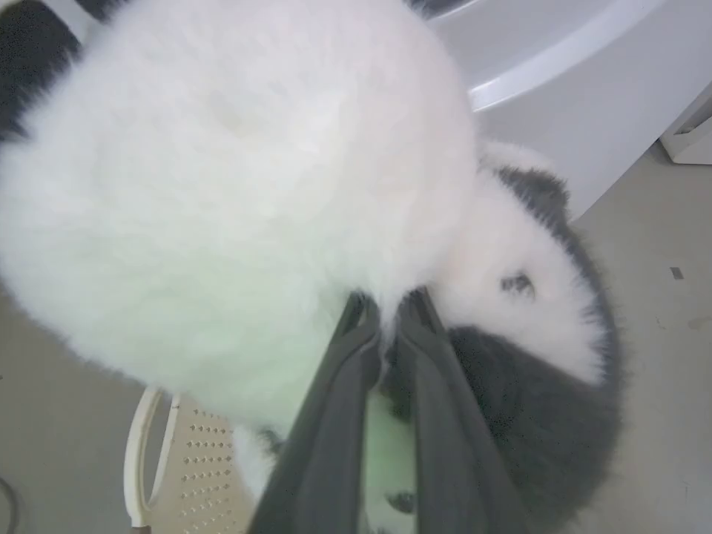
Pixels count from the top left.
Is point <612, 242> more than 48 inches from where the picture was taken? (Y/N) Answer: N.
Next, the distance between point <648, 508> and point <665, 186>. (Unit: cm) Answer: 50.4 centimeters.
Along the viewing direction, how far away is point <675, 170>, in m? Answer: 0.579 meters.
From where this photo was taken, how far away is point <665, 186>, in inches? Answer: 22.2 inches.
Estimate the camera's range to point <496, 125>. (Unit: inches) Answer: 11.5 inches.
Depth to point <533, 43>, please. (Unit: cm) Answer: 24.5 centimeters.
